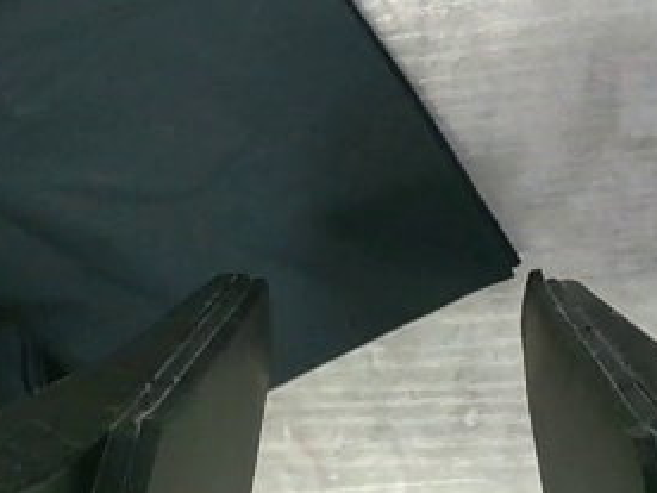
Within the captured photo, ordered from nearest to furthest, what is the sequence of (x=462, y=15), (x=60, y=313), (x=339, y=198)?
(x=462, y=15) → (x=339, y=198) → (x=60, y=313)

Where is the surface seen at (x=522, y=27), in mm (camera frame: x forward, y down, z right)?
(145, -35, 31)

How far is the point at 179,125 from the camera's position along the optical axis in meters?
0.169

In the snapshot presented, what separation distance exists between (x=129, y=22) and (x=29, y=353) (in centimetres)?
7.9

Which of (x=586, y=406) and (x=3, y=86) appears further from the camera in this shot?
(x=3, y=86)

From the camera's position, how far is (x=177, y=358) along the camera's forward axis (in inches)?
4.18

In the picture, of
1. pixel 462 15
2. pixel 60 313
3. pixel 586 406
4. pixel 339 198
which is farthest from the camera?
pixel 60 313

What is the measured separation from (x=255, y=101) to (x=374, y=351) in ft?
0.177

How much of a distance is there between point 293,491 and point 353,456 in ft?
0.060

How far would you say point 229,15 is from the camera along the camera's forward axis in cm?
15.7

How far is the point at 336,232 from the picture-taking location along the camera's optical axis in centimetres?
17.1

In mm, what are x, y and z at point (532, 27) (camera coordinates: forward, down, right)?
(145, -35, 32)

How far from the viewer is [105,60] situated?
0.167 meters

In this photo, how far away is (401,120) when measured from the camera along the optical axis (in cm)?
15.8

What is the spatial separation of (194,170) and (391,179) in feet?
0.121

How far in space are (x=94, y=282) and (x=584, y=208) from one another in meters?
0.097

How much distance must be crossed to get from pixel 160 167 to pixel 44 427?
0.093 meters

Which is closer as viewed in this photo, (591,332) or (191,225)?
(591,332)

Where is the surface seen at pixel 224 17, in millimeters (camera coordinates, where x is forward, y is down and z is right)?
(157, -39, -17)

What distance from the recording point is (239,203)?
17.4 cm

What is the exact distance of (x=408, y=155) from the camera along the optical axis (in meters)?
0.161

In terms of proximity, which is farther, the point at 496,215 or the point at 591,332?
the point at 496,215

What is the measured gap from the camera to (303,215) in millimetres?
171
